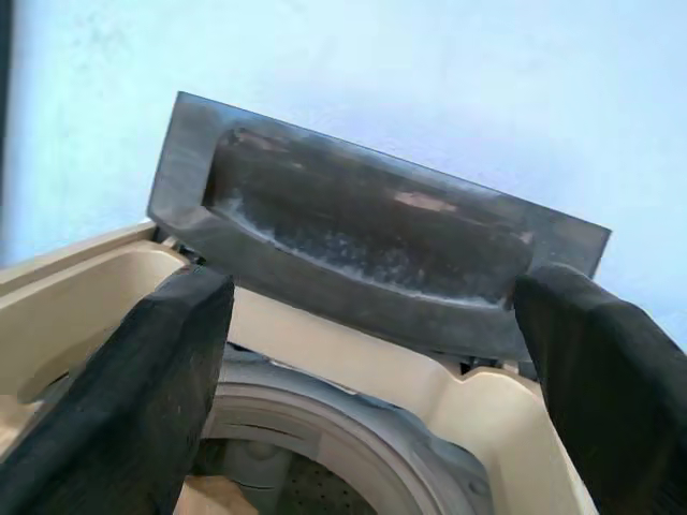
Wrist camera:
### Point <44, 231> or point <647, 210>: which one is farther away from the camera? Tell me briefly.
Point <44, 231> is more distant.

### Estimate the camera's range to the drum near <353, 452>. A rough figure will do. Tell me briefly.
The depth is 50 cm.

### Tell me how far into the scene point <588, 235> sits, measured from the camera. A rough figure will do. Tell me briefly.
39 cm or so.

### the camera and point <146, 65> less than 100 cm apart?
Yes

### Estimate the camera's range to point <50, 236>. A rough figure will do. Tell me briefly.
It's 71 cm away.

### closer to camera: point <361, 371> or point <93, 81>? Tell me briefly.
Going with point <361, 371>.

